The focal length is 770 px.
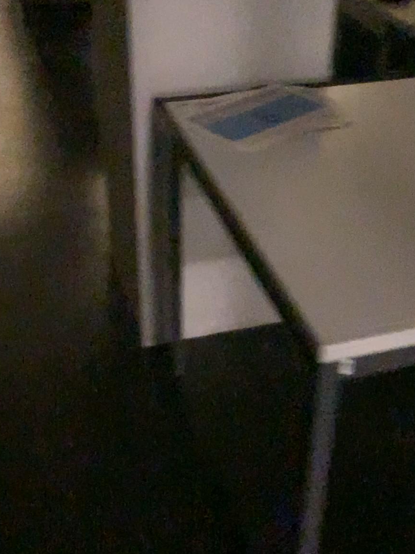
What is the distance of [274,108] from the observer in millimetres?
1550

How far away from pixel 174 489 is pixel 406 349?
2.75 ft

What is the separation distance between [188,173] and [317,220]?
0.98ft

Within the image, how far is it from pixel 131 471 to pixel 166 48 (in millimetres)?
925

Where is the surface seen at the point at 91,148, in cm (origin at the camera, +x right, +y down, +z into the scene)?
(-46, -50, 301)

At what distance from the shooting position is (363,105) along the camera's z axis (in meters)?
1.58

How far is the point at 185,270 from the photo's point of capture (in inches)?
77.5

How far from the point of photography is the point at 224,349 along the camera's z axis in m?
2.06

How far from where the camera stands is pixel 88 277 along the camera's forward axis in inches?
90.7

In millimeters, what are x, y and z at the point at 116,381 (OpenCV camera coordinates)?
(-228, 262, 1959)

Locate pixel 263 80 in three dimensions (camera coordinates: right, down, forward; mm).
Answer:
(128, -449, 1727)

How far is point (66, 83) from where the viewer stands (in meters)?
3.51

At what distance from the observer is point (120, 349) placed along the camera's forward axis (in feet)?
6.75

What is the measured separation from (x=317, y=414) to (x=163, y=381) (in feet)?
3.10

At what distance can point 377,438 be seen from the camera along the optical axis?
5.94 feet

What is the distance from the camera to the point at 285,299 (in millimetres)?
1022
